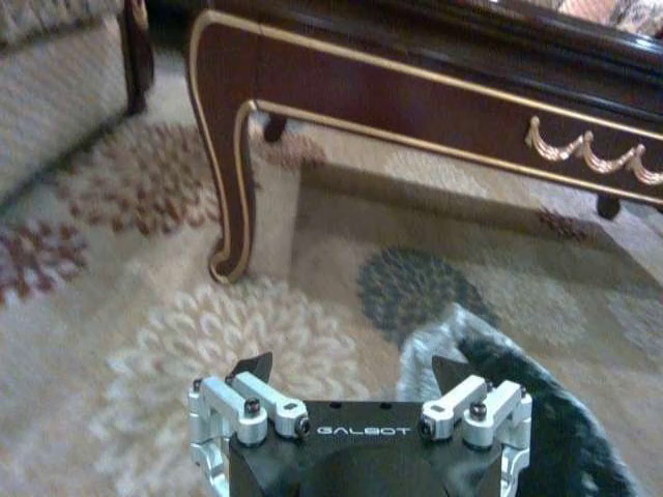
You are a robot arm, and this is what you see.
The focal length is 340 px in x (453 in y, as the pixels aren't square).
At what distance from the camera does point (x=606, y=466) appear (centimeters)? 30.9 cm
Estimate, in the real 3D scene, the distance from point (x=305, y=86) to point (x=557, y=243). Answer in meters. 1.085 m
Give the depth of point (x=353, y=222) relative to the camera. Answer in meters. 1.021 m
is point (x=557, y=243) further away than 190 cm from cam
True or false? False
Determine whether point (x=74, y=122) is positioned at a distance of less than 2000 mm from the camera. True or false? True
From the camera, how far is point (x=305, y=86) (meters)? 0.577 m
